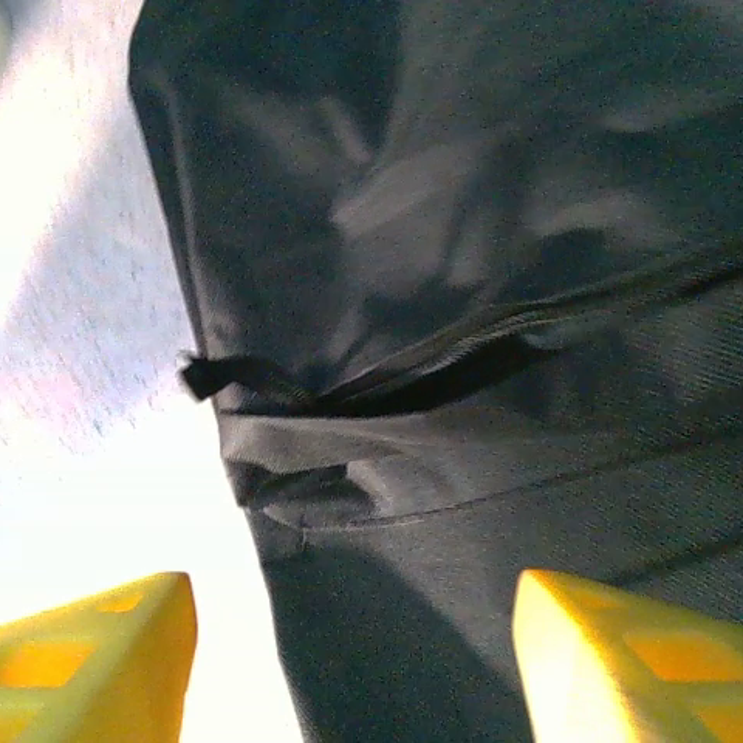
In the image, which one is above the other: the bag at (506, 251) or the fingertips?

The bag at (506, 251) appears above the fingertips in the image.

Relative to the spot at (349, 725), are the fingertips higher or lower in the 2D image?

The fingertips are higher in the 2D image.

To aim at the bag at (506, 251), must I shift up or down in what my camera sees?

The gripper should go up.

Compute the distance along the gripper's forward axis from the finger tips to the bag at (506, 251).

Approximately 83 millimetres.

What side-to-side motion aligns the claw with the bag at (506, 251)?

39 millimetres to the right, approximately.

